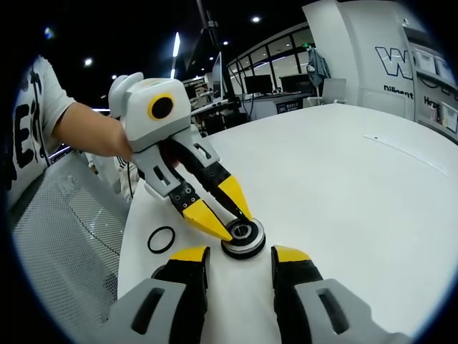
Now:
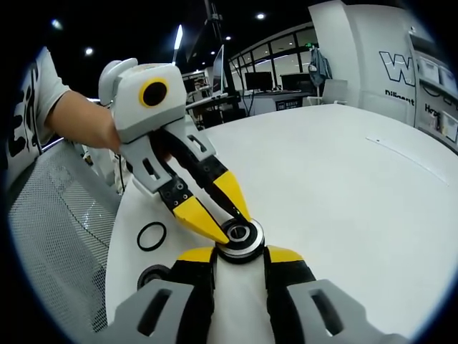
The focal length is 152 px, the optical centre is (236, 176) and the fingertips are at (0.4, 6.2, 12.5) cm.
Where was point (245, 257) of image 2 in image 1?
[247, 253]
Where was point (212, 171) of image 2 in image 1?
[216, 176]
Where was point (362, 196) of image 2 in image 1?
[360, 194]
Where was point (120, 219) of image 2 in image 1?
[131, 224]
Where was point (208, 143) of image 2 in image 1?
[212, 150]
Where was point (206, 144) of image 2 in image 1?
[210, 151]
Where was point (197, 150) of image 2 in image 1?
[203, 157]
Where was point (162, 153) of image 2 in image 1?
[170, 160]
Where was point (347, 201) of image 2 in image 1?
[346, 200]
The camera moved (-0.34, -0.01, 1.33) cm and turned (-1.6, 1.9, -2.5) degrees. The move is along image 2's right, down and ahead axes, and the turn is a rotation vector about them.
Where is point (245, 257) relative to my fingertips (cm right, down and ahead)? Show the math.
In image 1: (247, 253)
Lens distortion: small
With the camera's turn undone = (247, 253) rotated by (1.6, -1.9, 2.5) degrees = (239, 248)
Disparity in y = 248 - 257 = -9 px, too small to triangulate
Estimated depth: about 10.9 cm
Right of the camera: about 0.7 cm
Down from the camera: about 6.5 cm
From the fingertips = (right, down, depth) - fingertips = (0.7, 6.5, 10.9) - (0.4, 6.2, 12.5) = (0.3, 0.3, -1.6) cm
Between the fingers? yes
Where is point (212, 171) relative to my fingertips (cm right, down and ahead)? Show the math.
In image 1: (216, 176)
Lens distortion: small
With the camera's turn undone = (216, 176) rotated by (1.6, -1.9, 2.5) degrees = (211, 171)
Disparity in x = 211 - 212 = -1 px, too small to triangulate
Estimated depth: about 13.0 cm
Right of the camera = (x - centre x) * depth / focal length = (212 - 236) * 13.0 / 152 = -2.1 cm
Down from the camera = (y - centre y) * depth / focal length = (171 - 176) * 13.0 / 152 = -0.4 cm
From the fingertips = (right, down, depth) - fingertips = (-2.1, -0.4, 13.0) - (0.4, 6.2, 12.5) = (-2.5, -6.6, 0.5) cm
Between the fingers? no
